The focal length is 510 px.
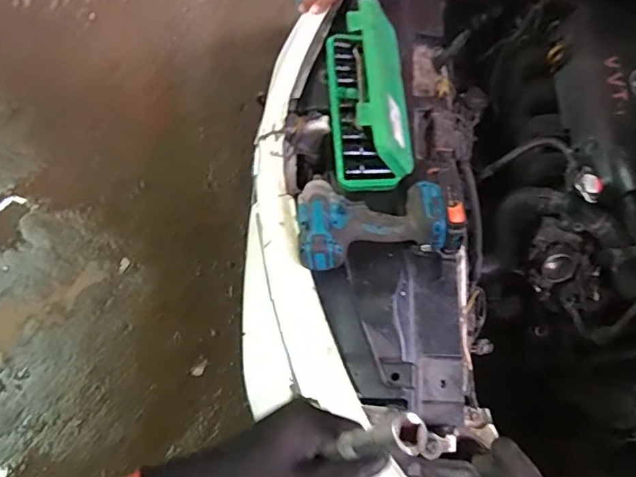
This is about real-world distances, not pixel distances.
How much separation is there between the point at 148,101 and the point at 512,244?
134.1 cm

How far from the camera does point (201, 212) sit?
1.58 m

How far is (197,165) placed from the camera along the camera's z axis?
165.2 cm

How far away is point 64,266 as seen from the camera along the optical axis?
5.016 feet

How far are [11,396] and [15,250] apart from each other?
393mm

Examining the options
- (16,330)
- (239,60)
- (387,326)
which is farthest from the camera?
(239,60)

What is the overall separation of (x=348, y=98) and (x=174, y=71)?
116.3 centimetres

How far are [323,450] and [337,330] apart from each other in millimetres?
350

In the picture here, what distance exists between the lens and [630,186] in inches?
28.90

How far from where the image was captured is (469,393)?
2.259 feet

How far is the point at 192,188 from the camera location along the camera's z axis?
5.321 ft

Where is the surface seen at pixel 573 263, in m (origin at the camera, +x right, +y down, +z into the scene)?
(0.433, 0.042, 0.816)

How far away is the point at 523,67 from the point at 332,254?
1.846 feet

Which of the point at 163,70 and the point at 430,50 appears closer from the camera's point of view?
the point at 430,50

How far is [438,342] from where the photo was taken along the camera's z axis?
2.291ft

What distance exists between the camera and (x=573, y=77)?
885mm

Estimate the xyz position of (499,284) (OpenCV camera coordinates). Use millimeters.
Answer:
(392, 100, 1057)

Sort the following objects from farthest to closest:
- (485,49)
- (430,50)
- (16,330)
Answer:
(16,330) > (485,49) > (430,50)

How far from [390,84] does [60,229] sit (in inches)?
45.74

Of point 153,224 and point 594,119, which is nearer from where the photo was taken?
point 594,119

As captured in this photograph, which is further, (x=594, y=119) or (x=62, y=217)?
(x=62, y=217)

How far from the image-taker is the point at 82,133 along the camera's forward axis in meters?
1.74

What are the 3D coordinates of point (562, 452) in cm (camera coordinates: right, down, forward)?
(43.6, 38.2, 83.1)
